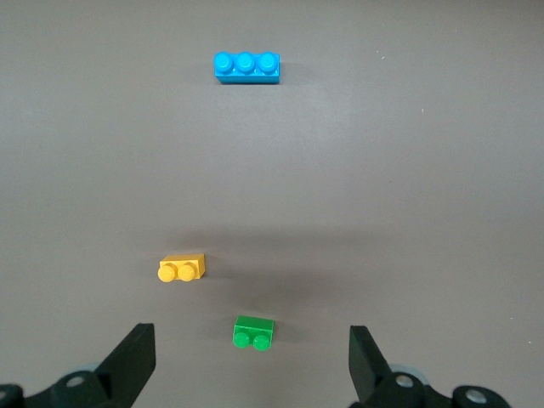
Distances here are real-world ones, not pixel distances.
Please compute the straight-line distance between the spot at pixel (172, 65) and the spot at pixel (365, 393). 52.8 cm
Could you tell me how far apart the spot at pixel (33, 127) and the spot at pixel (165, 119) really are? 22.0 cm
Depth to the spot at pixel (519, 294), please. 54.6 cm
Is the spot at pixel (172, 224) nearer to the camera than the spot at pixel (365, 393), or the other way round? The spot at pixel (365, 393)
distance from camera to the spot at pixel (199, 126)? 52.7 cm
